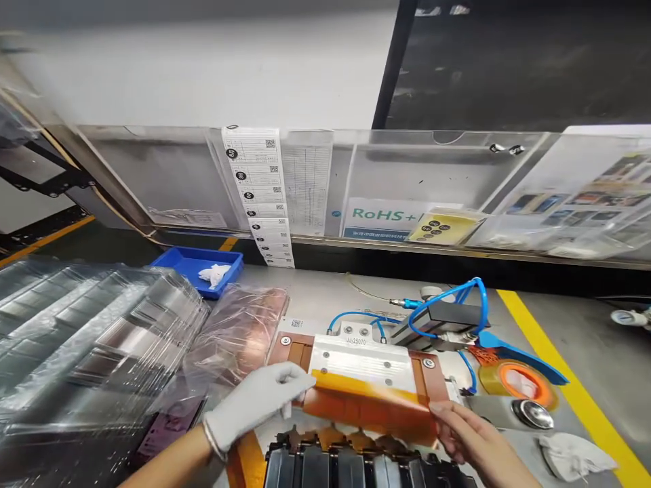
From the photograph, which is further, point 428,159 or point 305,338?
point 305,338

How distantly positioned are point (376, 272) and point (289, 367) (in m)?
1.447

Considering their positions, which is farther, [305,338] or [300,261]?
[300,261]

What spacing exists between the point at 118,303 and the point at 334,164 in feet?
1.710

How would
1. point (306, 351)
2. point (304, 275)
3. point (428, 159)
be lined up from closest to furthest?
point (428, 159)
point (306, 351)
point (304, 275)

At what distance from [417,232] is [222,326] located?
1.705ft

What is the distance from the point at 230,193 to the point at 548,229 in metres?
0.624

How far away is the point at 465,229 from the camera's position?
45.6 cm

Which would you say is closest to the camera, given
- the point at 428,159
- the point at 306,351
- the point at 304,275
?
the point at 428,159

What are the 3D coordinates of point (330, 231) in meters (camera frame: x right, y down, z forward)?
(0.009, -0.039, 0.524)

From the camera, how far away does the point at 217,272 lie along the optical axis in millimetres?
557

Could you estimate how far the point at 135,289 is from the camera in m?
0.392

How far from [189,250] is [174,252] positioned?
4.8cm

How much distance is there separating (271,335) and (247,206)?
376 millimetres

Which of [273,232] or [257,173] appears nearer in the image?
[257,173]

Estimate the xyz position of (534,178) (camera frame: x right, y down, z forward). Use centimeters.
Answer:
(33.1, -13.8, 37.5)

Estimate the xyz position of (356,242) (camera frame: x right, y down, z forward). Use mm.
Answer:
(71, -3, 523)

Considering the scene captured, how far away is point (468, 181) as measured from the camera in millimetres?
397

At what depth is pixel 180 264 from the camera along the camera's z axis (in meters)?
0.629

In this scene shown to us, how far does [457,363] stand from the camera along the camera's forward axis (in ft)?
1.685

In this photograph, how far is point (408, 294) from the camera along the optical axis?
24.11 inches

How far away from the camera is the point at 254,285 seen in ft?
1.921

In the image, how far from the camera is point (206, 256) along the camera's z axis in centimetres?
64.5
